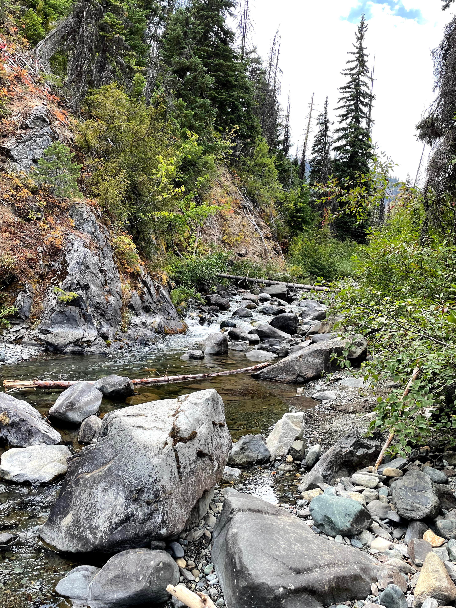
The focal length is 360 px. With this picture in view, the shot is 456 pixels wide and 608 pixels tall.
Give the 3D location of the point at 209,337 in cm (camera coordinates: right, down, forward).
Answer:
(-55, 100, 1077)

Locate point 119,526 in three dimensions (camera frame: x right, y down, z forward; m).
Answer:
(-0.79, 1.62, 2.63)

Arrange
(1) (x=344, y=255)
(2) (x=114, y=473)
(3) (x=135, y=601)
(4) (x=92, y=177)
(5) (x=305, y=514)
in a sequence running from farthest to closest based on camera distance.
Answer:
(1) (x=344, y=255)
(4) (x=92, y=177)
(5) (x=305, y=514)
(2) (x=114, y=473)
(3) (x=135, y=601)

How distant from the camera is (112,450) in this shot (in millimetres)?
2981

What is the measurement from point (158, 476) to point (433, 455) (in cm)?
290

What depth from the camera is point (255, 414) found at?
6.13 metres

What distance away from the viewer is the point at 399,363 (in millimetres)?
3130

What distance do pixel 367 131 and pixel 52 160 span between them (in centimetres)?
3269

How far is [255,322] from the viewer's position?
1415 centimetres

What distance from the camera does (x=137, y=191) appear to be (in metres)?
13.1

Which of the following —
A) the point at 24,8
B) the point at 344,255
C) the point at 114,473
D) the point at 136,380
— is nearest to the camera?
the point at 114,473

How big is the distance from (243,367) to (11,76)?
12511mm

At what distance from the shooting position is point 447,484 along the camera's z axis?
129 inches

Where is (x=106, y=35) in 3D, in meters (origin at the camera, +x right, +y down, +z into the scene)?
(-4.52, -10.00, 13.35)

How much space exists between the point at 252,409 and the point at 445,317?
4.19 metres

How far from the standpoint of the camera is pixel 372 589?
238 cm

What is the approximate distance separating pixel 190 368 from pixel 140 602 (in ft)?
20.9

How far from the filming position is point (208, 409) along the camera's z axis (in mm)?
3525

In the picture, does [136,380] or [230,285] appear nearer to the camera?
[136,380]

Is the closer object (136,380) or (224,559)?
(224,559)

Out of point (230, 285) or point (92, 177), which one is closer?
point (92, 177)

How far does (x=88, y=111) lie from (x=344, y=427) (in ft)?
47.2

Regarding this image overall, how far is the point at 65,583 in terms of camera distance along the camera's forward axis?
244cm
